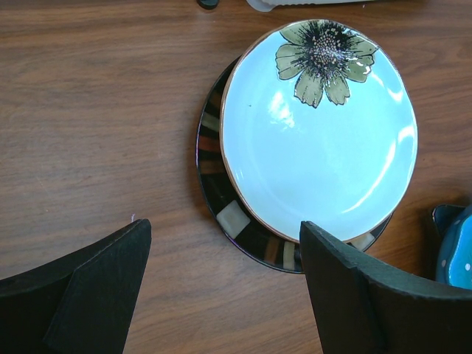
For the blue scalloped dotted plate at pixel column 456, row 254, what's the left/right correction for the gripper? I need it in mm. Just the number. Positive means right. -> +228
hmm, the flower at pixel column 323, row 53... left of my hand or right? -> right
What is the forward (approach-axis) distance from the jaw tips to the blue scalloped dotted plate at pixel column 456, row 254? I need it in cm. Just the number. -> 5.4
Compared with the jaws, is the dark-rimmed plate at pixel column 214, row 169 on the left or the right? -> left
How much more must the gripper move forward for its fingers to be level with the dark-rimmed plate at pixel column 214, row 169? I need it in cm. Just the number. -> 9.0
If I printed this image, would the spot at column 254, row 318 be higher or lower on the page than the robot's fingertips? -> lower
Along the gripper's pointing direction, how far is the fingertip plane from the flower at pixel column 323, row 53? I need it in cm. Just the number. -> 17.5
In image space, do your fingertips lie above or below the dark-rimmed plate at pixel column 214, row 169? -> below
